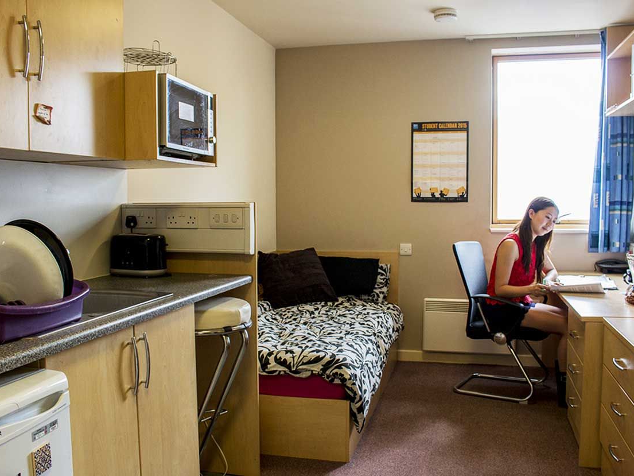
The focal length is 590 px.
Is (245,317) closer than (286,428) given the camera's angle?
Yes

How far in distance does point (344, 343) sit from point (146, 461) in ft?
4.29

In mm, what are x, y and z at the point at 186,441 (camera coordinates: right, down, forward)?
(-460, 717, 2088)

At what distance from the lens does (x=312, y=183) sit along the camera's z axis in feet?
15.3

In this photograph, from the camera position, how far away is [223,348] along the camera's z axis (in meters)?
2.50

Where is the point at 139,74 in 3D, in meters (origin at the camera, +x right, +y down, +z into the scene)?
(-0.64, -0.59, 2.14)

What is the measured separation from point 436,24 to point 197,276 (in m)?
2.57

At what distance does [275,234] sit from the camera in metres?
4.73

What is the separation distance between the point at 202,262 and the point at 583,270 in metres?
3.00

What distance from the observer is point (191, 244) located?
8.33 ft

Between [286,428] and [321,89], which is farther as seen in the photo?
[321,89]

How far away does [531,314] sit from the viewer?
11.7 ft

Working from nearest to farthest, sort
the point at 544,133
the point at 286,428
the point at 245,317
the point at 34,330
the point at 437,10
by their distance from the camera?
the point at 34,330
the point at 245,317
the point at 286,428
the point at 437,10
the point at 544,133

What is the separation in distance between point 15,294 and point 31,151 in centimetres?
45

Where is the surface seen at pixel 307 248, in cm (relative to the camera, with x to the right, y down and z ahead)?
(-7, 8, 463)

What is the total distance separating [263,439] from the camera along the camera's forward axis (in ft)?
9.35

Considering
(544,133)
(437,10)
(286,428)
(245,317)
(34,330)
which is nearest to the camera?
(34,330)

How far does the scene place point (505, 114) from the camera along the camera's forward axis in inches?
176

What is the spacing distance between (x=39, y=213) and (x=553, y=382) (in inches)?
133

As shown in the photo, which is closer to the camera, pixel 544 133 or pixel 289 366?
pixel 289 366

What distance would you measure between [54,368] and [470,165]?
3.57 meters

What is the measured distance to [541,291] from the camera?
3492 millimetres

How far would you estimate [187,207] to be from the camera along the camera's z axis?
2.53 metres
